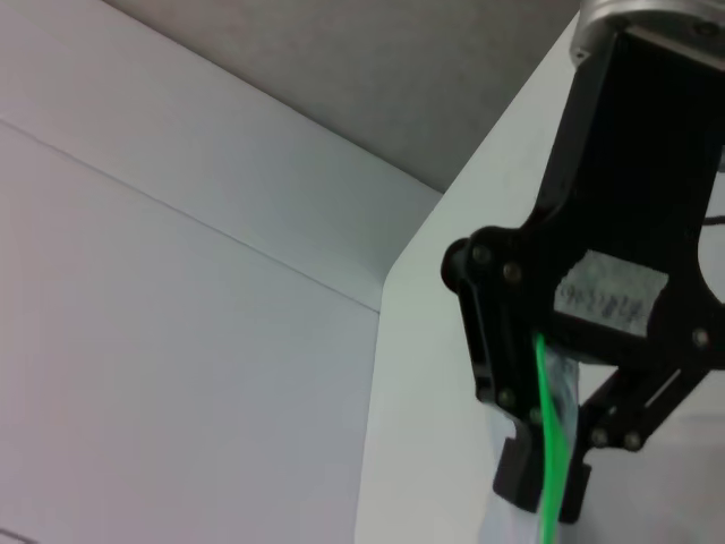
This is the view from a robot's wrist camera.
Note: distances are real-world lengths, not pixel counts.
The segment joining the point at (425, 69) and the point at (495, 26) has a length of 4.7 in.
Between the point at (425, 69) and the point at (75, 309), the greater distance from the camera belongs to the point at (425, 69).
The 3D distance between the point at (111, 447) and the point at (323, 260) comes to 15.3 in.
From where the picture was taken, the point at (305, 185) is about 37.1 in away.
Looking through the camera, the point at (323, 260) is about 32.6 in away.
